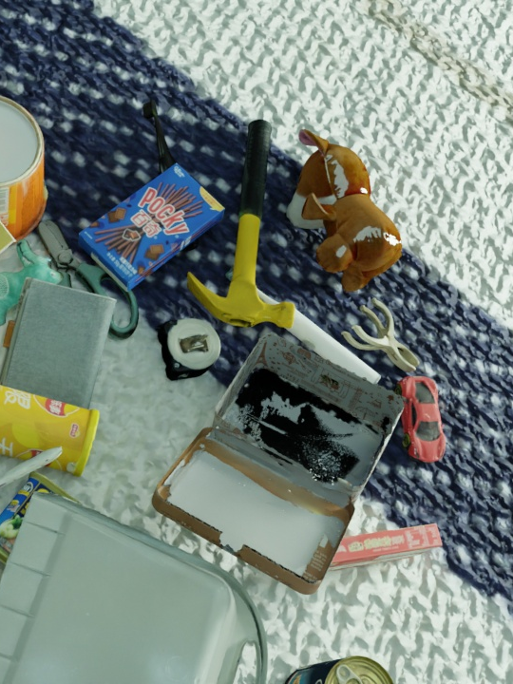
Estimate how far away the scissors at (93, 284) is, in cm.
99.9
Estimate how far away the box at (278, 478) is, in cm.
89.7
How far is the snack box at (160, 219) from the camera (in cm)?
101.3
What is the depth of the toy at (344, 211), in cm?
108.0
